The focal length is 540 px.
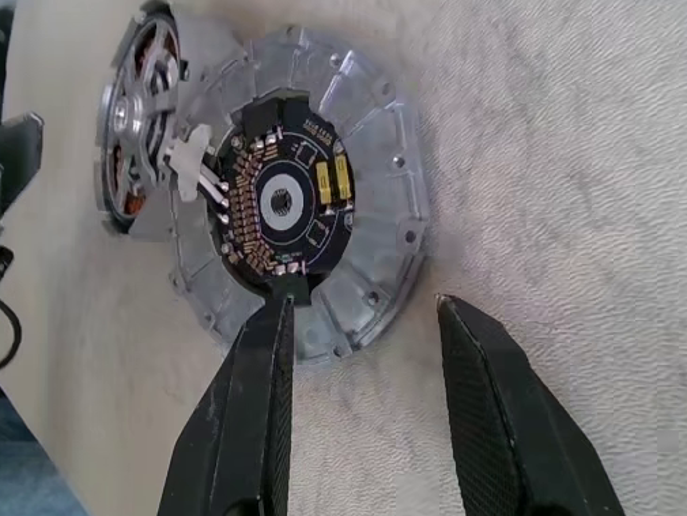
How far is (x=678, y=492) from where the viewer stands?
88 mm

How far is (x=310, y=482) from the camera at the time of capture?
144 mm

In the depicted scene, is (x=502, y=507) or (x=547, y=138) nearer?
(x=502, y=507)

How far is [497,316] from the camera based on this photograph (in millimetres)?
109

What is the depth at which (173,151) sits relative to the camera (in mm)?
166

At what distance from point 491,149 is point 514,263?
2.4 cm

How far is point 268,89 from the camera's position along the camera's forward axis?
0.142 meters

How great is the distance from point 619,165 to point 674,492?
0.176ft

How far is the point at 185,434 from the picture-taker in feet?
0.225

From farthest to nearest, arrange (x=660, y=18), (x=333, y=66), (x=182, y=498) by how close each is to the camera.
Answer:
(x=333, y=66) → (x=660, y=18) → (x=182, y=498)

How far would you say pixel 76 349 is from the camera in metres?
0.313

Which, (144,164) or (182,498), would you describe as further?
(144,164)

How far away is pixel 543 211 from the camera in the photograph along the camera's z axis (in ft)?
0.345

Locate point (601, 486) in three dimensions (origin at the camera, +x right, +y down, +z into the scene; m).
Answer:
(0.031, 0.027, 0.067)

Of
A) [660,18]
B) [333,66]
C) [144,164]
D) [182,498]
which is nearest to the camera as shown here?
[182,498]

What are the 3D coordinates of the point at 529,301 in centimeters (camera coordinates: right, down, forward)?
(3.6, 0.8, 10.6)

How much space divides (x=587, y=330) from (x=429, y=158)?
0.049 m

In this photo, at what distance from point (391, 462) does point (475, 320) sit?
5.4 cm

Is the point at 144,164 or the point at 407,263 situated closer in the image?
the point at 407,263

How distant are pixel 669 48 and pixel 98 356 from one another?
28.5 centimetres

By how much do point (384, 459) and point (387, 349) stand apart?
0.083ft

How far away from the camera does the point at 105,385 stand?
273mm

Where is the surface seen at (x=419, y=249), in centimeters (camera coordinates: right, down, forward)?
(1.7, -0.2, 12.1)
